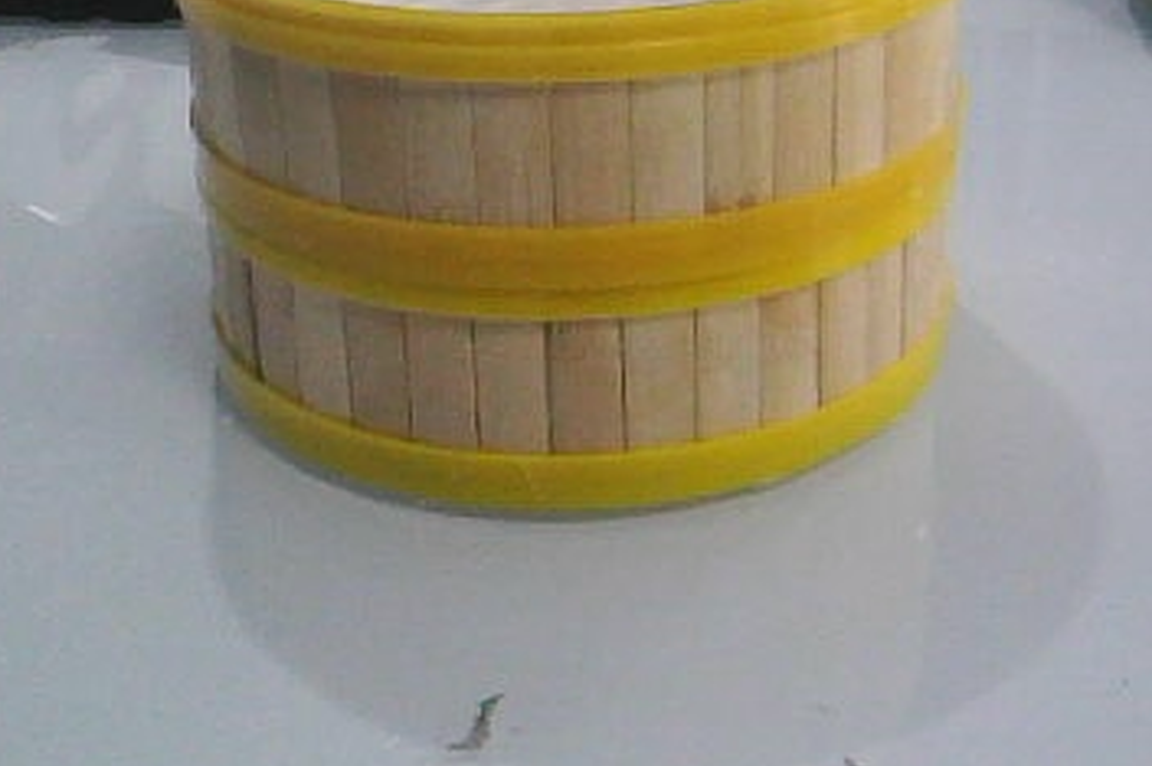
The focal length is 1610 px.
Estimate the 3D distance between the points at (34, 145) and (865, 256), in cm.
38.1
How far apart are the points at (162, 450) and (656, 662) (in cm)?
16.1
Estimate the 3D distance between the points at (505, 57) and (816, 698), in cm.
15.5
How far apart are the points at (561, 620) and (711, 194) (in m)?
0.104
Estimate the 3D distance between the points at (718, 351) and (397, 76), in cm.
10.2
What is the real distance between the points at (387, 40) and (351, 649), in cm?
13.7
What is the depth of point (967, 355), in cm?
47.8
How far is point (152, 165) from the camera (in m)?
0.615
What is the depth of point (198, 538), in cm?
39.9
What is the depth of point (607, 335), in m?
0.384
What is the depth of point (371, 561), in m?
0.391
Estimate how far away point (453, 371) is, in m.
0.389
